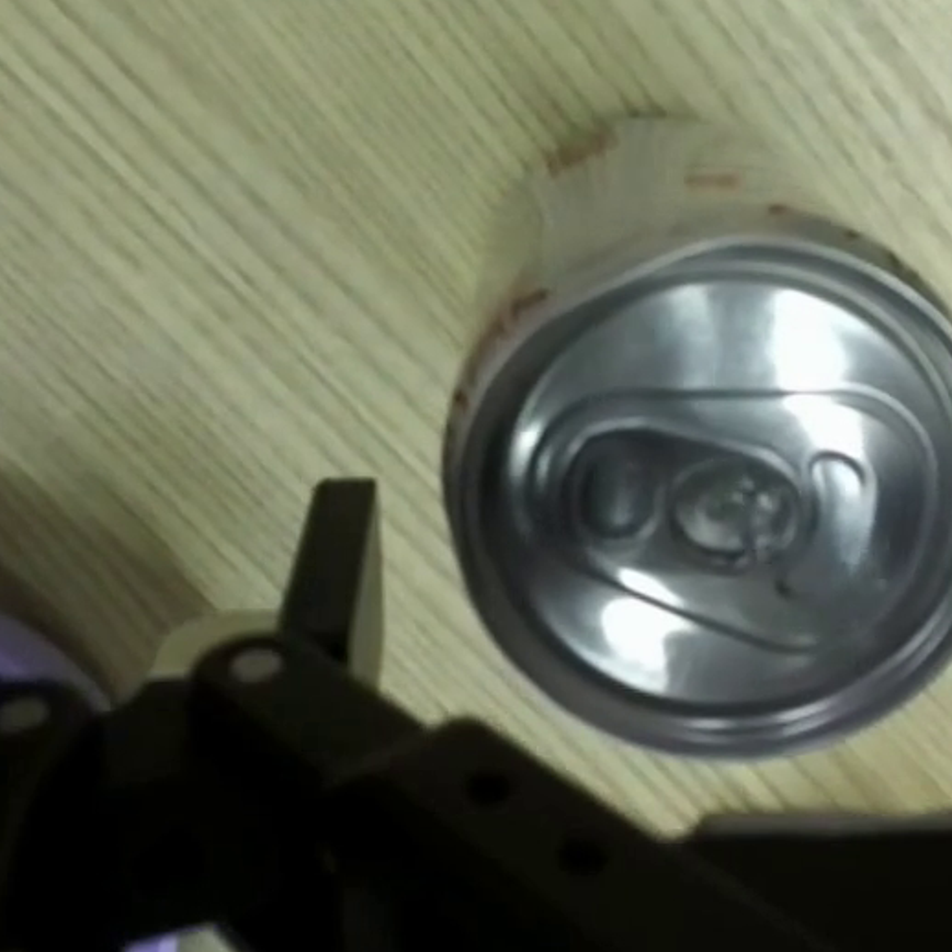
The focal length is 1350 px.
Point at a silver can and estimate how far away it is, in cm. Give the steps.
Location: (736, 482)
Edge pixels: (530, 677), (881, 247)
Size in pixels = sqrt((881 - 530)^2 + (677 - 247)^2) = 555 px
Actual size: about 5.5 cm
Depth = focal length * actual size / size in pixels = 1350 * 5.5 / 555 = 13.4 cm
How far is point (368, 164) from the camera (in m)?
0.226
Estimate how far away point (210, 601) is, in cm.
25.0
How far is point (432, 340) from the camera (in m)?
0.234
